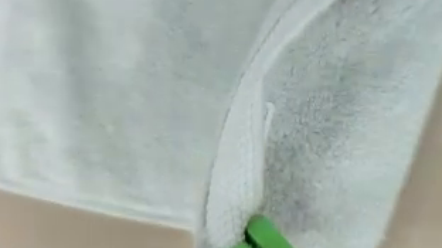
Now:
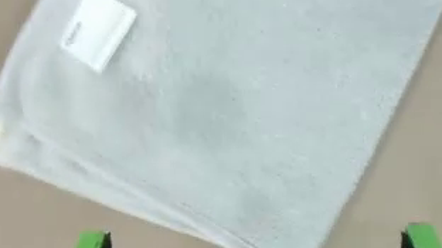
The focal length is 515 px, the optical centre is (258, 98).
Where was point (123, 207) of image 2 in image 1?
[88, 201]
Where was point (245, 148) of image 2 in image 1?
[194, 123]
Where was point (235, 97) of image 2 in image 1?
[172, 72]
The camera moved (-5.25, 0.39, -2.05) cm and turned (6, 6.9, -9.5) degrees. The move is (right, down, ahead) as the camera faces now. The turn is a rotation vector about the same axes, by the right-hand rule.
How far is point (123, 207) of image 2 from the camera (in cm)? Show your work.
In image 1: (88, 201)
Lens distortion: too large to triangulate
Depth ≈ 23.5 cm
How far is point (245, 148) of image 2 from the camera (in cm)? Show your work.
In image 1: (194, 123)
Lens distortion: small
With the camera's turn undone = (194, 123) rotated by (-6, -6.9, 9.5) degrees = (121, 162)
Parallax in x = 121 - 245 = -124 px
Pixels from centre = 121 - 258 = -137 px
Depth = (focal length × move right - pixels from centre × move ahead) / parallax = (515 × (-5.25) - (-137) × (-2.05)) / (-124) = (-2703.75 - 280.85) / (-124) = -2984.6 / (-124) = 24.1 cm
